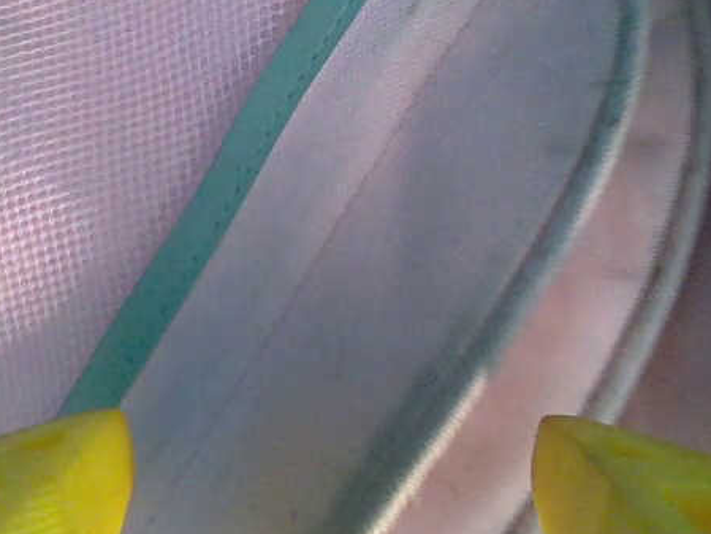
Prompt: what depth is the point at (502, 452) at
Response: 12 cm.

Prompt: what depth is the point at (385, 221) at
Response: 10 cm.

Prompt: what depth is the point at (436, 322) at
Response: 10 cm.

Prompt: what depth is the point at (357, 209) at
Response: 10 cm.

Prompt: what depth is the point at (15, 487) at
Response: 7 cm.

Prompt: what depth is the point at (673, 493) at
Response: 7 cm.

